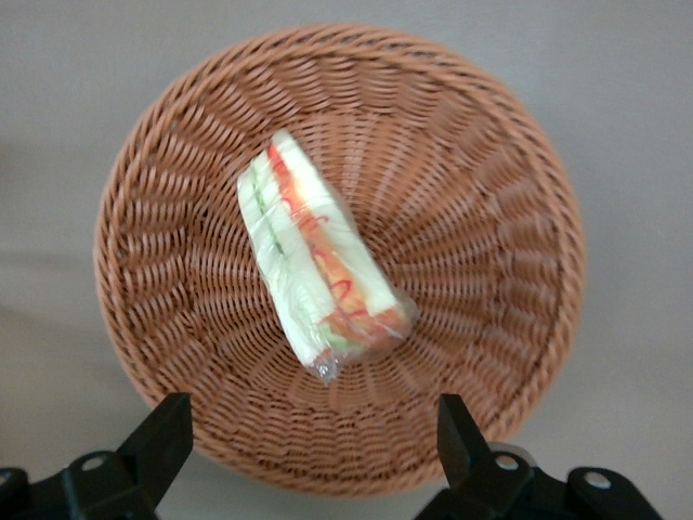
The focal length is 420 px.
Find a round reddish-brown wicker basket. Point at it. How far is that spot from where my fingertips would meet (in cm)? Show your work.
Where the fingertips would meet: pixel (318, 400), depth ≈ 16.3 cm
Round reddish-brown wicker basket: pixel (476, 163), depth ≈ 26.0 cm
Forward = object depth - fingertip depth = 26.0 - 16.3 = 9.7 cm
Right of the fingertips ≈ 9.1 cm
Down from the fingertips ≈ -11.6 cm
Straight-line distance = √(forward² + right² + down²) = √(9.7² + 9.1² + (-11.6)²) = 17.6 cm
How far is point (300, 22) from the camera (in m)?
0.262
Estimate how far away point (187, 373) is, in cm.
29.2
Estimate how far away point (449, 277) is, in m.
0.284
